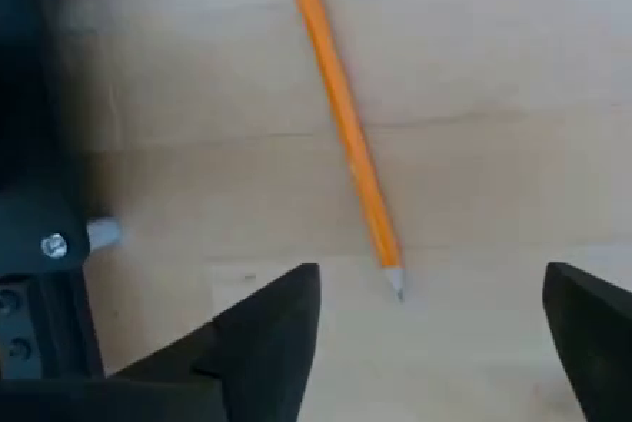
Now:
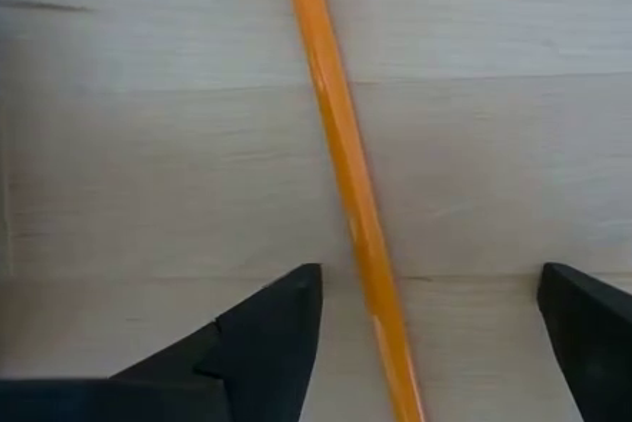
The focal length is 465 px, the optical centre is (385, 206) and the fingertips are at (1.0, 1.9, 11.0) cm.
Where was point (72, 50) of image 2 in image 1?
out of view
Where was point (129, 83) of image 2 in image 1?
[182, 8]
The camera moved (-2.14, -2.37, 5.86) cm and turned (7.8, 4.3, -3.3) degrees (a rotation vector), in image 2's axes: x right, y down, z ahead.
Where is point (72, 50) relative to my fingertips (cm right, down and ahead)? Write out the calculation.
Same point in image 1: out of view, so can't triangulate
Depth ≈ 11.5 cm
Right of the camera ≈ -7.9 cm
Down from the camera ≈ -3.9 cm
Offset = (right, down, depth) - fingertips = (-7.9, -3.9, 11.5) - (1.0, 1.9, 11.0) = (-8.9, -5.8, 0.5) cm
Would closing now pinch that exact spot? no
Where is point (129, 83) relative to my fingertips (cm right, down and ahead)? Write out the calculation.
Same point in image 1: (182, 8)
Lens distortion: small
Corrected for the turn = (182, 8) rotated by (-7.8, -4.3, 3.3) degrees = (160, 62)
Shift in x = 160 - 129 = 31 px
Pixels from centre = 160 - 385 = -225 px
Depth = (focal length × move right - pixels from centre × move ahead) / shift = (465 × (-2.14) - (-225) × 5.86) / 31 = (-995.1 - (-1318.5)) / 31 = 323.4 / 31 = 10.4 cm
Right of the camera = (x - centre x) × depth / focal length = (129 - 385) × 10.4 / 465 = -5.7 cm
Down from the camera = (y - centre y) × depth / focal length = (83 - 206) × 10.4 / 465 = -2.8 cm
Offset = (right, down, depth) - fingertips = (-5.7, -2.8, 10.4) - (1.0, 1.9, 11.0) = (-6.7, -4.7, -0.6) cm
Would closing now pinch that exact spot? no
